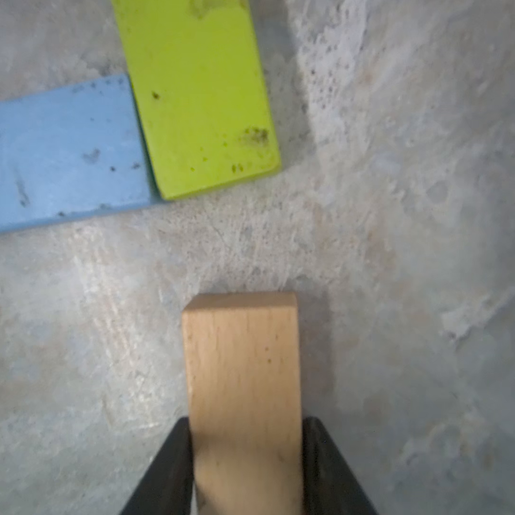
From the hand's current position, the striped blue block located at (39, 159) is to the left.
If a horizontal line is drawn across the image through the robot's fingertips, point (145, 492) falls below it.
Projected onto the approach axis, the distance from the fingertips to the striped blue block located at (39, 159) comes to 1.6 cm.
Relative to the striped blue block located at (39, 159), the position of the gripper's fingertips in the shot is lower.
